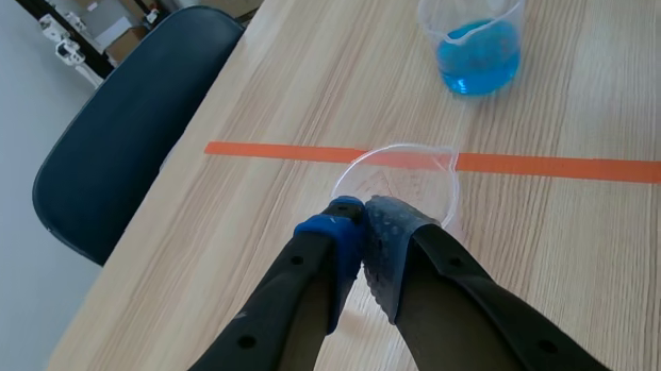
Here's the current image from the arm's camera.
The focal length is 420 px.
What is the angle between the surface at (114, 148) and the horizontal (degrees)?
58°
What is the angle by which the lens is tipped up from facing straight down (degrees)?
43°
